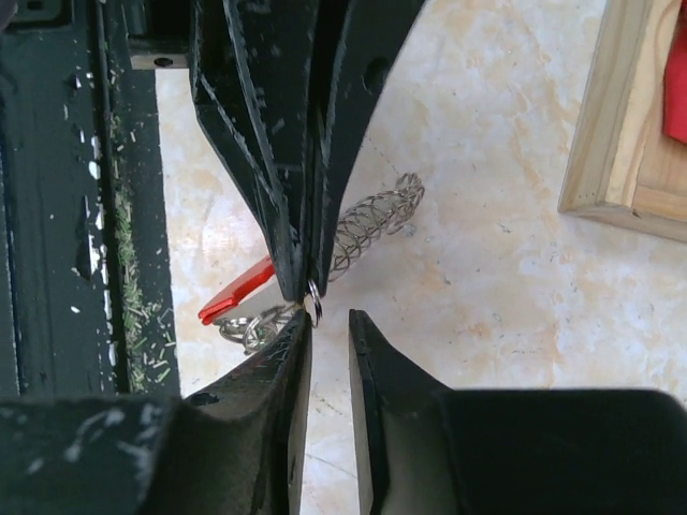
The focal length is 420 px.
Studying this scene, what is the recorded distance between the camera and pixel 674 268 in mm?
290

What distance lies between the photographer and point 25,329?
27.8cm

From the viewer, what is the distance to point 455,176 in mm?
287

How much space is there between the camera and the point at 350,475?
286 mm

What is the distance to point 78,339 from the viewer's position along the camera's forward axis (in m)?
0.281

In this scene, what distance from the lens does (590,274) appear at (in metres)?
0.289

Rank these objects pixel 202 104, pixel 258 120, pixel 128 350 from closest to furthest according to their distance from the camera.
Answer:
1. pixel 258 120
2. pixel 202 104
3. pixel 128 350

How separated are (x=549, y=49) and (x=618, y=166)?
10.7cm

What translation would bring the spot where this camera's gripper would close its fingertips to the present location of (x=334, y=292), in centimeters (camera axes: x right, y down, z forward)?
(-0.2, 0.1, 13.7)

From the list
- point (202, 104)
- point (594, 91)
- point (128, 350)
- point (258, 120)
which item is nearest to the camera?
point (258, 120)

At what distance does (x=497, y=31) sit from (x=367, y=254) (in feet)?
0.584

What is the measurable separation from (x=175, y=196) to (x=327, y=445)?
19.8 centimetres

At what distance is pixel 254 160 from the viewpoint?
0.437 feet

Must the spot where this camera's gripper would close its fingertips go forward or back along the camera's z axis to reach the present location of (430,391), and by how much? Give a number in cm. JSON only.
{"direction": "back", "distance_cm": 7.2}

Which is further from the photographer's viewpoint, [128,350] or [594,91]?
[128,350]

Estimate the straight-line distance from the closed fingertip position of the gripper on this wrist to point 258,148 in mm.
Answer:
62

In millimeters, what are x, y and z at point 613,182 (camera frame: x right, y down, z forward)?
(153, -44, 236)

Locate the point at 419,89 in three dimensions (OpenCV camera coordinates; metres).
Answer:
(0.052, -0.117, 0.286)

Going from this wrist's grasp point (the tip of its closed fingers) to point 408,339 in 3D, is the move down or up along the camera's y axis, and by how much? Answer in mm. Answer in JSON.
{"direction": "down", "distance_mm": 33}

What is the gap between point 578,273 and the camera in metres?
0.288

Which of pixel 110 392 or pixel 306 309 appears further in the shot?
pixel 110 392

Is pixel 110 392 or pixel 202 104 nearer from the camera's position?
pixel 202 104

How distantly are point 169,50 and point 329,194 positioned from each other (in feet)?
0.235

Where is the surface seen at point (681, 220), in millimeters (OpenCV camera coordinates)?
(192, -23, 236)

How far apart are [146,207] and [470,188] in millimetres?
228

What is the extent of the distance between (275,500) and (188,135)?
266 millimetres

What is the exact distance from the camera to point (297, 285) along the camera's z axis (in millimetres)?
143
